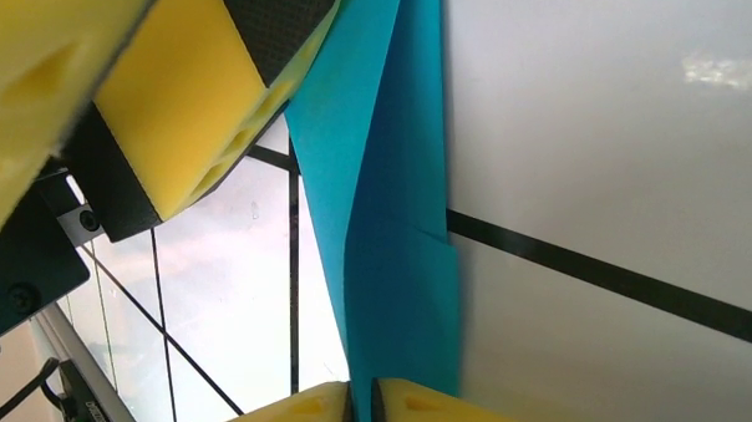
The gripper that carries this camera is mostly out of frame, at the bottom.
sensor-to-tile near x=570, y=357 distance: 77 mm.
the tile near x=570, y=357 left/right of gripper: Right.
